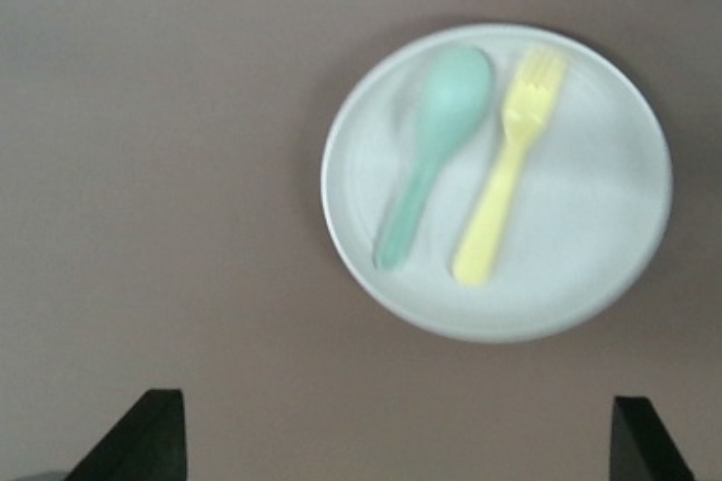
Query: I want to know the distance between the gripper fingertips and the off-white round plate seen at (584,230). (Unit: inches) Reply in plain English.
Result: The gap between the jaw tips and the off-white round plate seen at (584,230) is about 12.0 inches.
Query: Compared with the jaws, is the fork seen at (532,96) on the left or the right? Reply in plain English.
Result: In this image, the fork seen at (532,96) sits on the gripper's right.
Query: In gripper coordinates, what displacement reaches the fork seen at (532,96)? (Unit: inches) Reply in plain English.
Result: The hand-frame displacement from the fingertips to the fork seen at (532,96) is 2.4 inches right, 3.1 inches up and 10.1 inches forward.
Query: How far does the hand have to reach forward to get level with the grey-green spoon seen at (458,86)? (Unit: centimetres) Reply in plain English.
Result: Looking down the gripper's axis, the fingertips are behind the grey-green spoon seen at (458,86) by 24.2 centimetres.
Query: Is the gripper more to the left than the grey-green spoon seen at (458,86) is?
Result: yes
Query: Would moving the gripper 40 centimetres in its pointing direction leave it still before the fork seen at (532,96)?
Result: no
